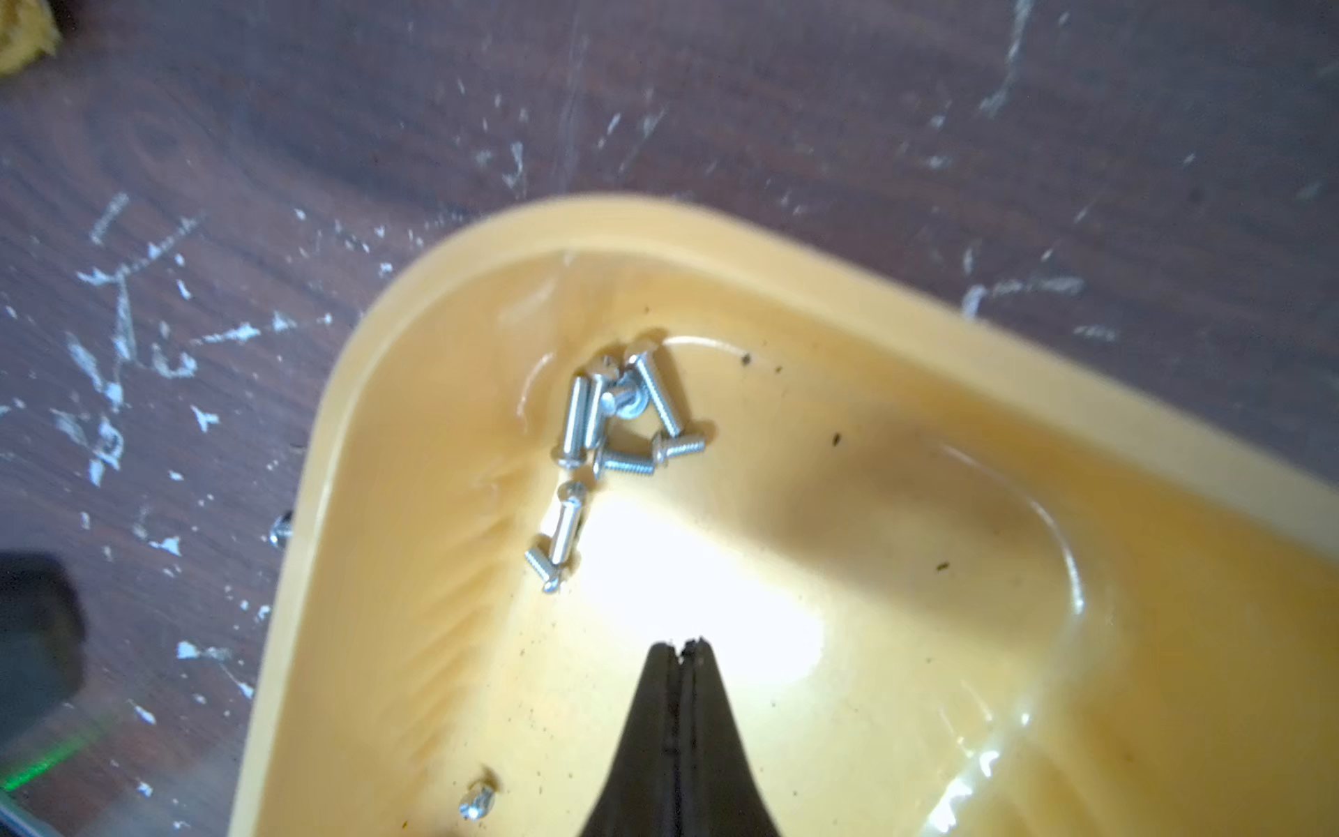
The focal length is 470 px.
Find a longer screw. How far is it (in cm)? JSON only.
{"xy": [569, 492], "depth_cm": 13.3}
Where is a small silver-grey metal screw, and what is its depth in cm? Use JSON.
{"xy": [644, 350], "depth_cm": 12.2}
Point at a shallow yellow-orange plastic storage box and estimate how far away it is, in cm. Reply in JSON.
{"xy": [1006, 588], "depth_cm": 11.4}
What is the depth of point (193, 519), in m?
0.174
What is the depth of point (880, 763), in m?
0.127
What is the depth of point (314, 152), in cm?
13.7
